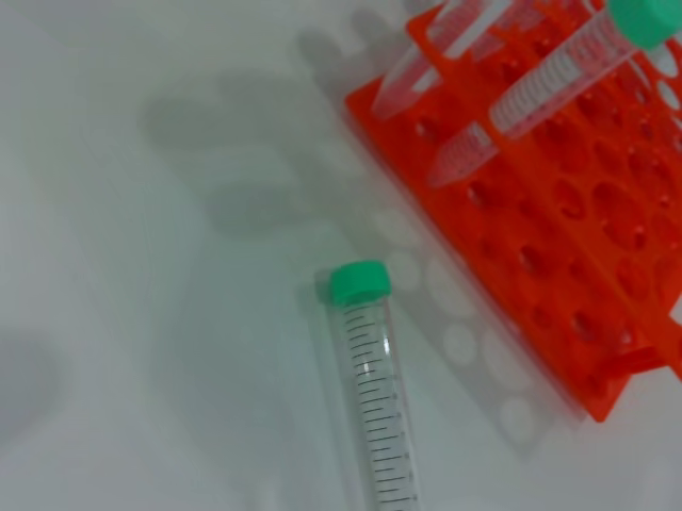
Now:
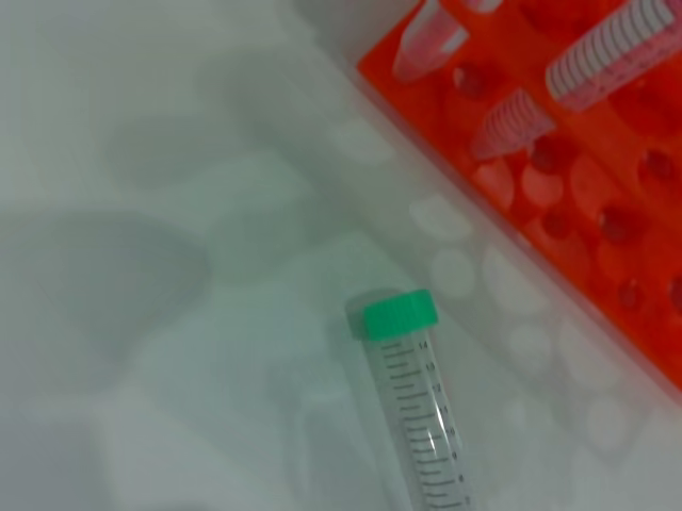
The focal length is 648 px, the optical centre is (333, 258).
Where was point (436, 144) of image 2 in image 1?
[399, 170]
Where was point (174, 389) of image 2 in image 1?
[167, 302]
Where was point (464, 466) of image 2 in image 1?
[402, 409]
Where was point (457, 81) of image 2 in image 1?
[418, 132]
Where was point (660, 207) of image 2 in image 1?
[567, 217]
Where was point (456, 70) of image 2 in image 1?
[418, 125]
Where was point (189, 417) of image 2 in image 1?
[176, 328]
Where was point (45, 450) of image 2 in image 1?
[51, 324]
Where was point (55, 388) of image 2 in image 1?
[69, 277]
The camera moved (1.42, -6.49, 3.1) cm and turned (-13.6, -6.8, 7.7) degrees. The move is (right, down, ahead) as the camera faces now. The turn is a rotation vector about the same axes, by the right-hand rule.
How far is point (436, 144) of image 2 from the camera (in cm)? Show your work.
In image 1: (399, 170)
Lens distortion: small
Without the rotation = (399, 170) rotated by (13.6, 6.8, -7.7) degrees = (461, -13)
Parallax in y = -13 − 144 = -157 px
Pixels from centre = -13 − 258 = -271 px
Depth = (focal length × move down − pixels from centre × move ahead) ÷ parallax = (648 × (-6.49) − (-271) × 3.1) ÷ (-157) = (-4205.52 − (-840.1)) ÷ (-157) = -3365.42 ÷ (-157) = 21.4 cm
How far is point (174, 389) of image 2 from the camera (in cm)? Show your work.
In image 1: (167, 302)
Lens distortion: small
Without the rotation = (167, 302) rotated by (13.6, 6.8, -7.7) degrees = (243, 165)
Parallax in y = 165 − 389 = -224 px
Pixels from centre = 165 − 258 = -93 px
Depth = (focal length × move down − pixels from centre × move ahead) ÷ parallax = (648 × (-6.49) − (-93) × 3.1) ÷ (-224) = (-4205.52 − (-288.3)) ÷ (-224) = -3917.22 ÷ (-224) = 17.5 cm
